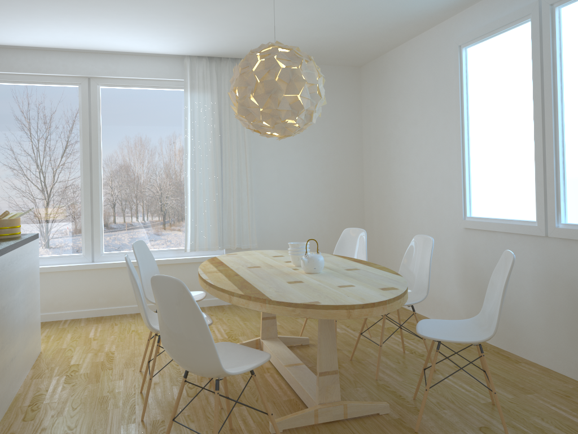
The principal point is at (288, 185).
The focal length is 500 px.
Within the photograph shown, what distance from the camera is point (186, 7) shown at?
3927 mm

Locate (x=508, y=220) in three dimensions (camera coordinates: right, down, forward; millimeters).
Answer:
(1611, 259, 3670)

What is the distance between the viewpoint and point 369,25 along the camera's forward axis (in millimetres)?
4487

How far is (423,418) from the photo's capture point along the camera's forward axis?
8.85ft

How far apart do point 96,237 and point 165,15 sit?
2410mm

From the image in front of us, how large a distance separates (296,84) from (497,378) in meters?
2.28

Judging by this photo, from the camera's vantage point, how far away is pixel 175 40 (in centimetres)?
478

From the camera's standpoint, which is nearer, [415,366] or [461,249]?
[415,366]

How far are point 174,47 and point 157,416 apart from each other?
3.51 meters

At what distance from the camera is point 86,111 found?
203 inches

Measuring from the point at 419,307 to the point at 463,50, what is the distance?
2434 mm

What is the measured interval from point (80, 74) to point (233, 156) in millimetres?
1763

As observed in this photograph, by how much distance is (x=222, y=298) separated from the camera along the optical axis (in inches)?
107

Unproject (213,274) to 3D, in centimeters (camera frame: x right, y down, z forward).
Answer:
(-48, 56, 317)

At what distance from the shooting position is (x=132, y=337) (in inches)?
171

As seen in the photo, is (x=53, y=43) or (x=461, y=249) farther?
(x=53, y=43)

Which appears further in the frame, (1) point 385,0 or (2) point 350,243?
(2) point 350,243

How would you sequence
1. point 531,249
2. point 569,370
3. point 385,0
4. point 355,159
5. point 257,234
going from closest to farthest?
point 569,370, point 531,249, point 385,0, point 257,234, point 355,159

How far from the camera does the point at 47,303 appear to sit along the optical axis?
4970 mm

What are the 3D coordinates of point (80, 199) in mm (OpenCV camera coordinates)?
(-2143, 147, 5148)

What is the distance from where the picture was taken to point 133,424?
2.71 metres

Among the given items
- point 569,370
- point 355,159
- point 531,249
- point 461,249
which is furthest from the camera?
point 355,159

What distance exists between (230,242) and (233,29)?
87.6 inches
